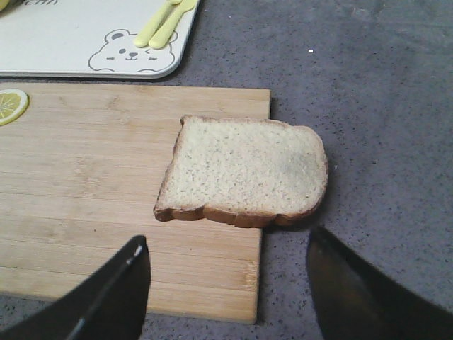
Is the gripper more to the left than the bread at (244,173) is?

yes

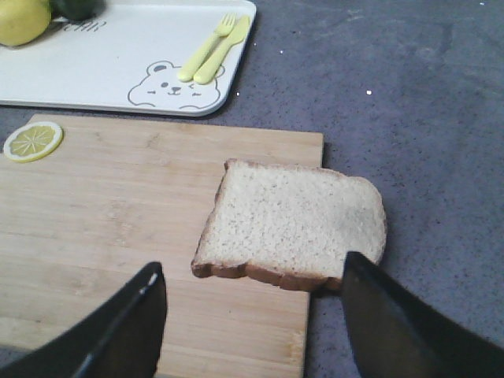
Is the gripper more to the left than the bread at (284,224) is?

yes

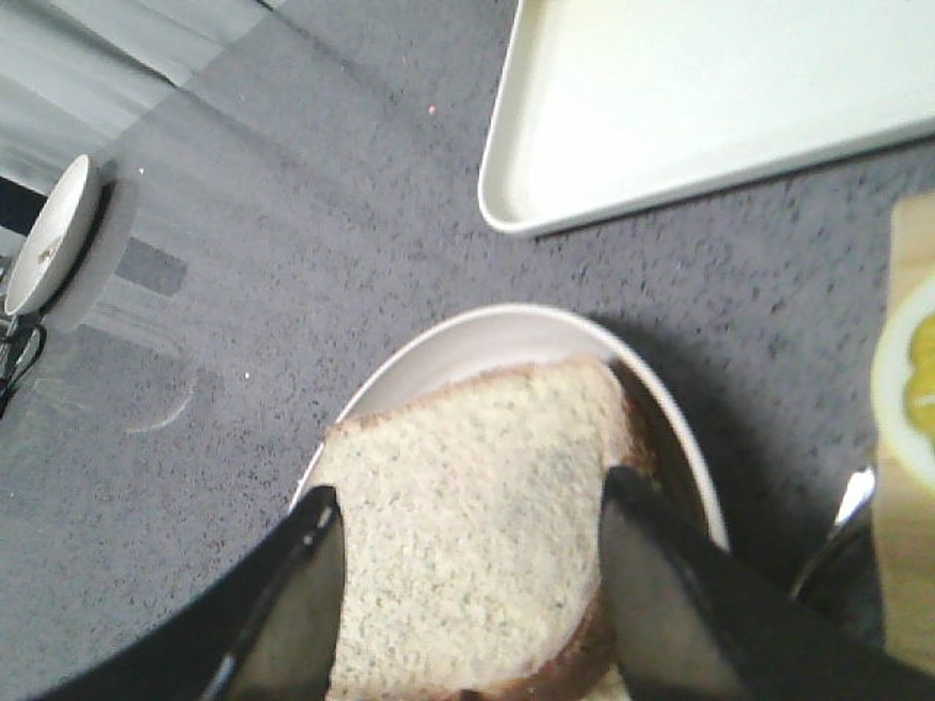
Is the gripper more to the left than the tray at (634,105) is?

yes

